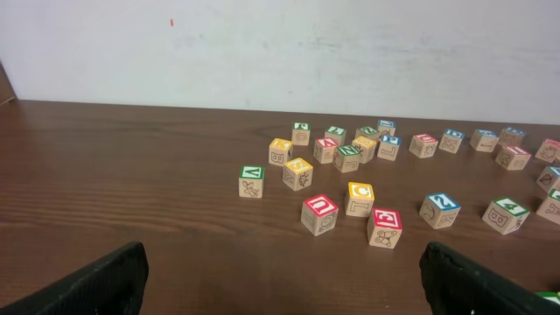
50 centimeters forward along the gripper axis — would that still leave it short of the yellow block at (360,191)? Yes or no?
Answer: no
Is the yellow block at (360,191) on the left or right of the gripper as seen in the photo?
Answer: right
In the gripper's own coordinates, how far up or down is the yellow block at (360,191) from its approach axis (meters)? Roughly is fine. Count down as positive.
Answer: 0.12
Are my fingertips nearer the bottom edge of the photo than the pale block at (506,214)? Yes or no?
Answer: yes
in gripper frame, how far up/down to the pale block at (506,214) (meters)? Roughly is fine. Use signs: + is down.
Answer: 0.14
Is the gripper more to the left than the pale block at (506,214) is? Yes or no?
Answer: yes
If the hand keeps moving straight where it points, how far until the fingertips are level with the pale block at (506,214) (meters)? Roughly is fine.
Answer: 0.20
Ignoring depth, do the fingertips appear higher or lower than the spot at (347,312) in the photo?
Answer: higher
